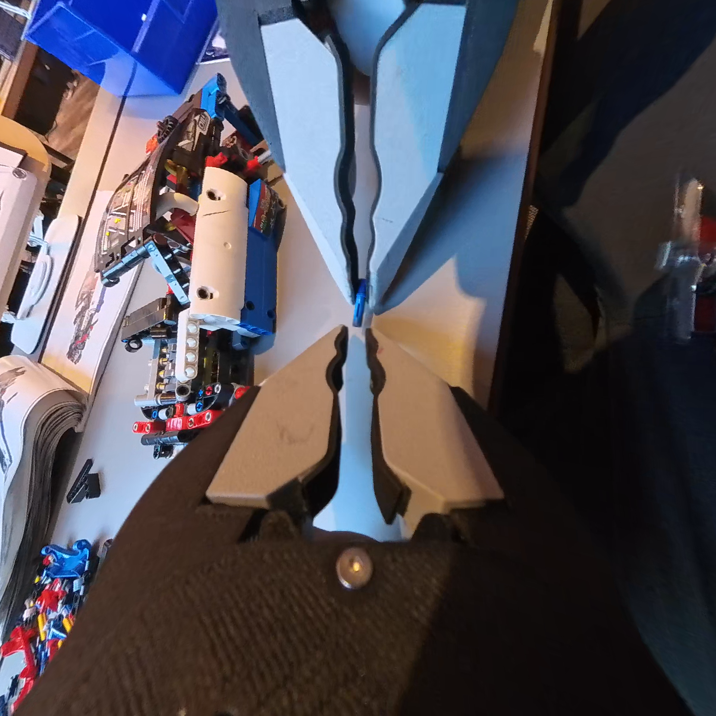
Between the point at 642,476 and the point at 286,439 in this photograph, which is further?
the point at 642,476

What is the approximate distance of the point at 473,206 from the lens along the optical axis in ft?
0.46

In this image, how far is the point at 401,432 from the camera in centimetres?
7.9

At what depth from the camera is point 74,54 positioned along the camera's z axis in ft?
1.26

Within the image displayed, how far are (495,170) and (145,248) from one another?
0.581ft

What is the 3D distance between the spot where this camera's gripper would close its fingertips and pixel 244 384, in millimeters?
90

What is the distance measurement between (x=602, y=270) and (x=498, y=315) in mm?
176

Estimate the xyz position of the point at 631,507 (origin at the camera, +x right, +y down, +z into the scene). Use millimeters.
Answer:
(162, 88, 178)

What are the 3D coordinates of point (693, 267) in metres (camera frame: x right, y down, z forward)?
(0.135, -0.036, 0.121)

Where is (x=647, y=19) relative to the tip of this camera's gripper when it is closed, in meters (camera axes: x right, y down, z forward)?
(0.202, -0.221, 0.058)

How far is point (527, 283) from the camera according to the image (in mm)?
330

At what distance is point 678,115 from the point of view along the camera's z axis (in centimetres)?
19.3

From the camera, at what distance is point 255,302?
182mm

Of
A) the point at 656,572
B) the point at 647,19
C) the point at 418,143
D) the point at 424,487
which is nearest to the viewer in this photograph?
the point at 424,487

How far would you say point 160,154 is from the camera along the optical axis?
16.4 cm

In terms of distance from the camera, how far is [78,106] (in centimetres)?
338.0

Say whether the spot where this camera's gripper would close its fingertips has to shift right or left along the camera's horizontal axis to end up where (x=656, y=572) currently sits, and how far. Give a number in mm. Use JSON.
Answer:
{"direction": "right", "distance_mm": 162}

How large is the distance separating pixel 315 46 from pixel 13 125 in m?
0.56

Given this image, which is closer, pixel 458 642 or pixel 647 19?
pixel 458 642

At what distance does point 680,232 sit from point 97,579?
0.21 m

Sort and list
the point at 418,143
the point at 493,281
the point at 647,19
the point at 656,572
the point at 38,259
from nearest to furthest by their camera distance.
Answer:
the point at 418,143, the point at 493,281, the point at 656,572, the point at 647,19, the point at 38,259

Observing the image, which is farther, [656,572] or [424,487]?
[656,572]

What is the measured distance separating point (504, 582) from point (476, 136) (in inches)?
6.97

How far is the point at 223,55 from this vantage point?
31.1 centimetres

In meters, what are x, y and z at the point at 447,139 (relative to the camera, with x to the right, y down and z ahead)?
(0.030, -0.074, 0.102)

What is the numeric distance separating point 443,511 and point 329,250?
0.11m

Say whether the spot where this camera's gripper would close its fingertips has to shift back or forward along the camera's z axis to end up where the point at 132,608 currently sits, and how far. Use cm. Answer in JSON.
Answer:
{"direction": "back", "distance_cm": 10.4}
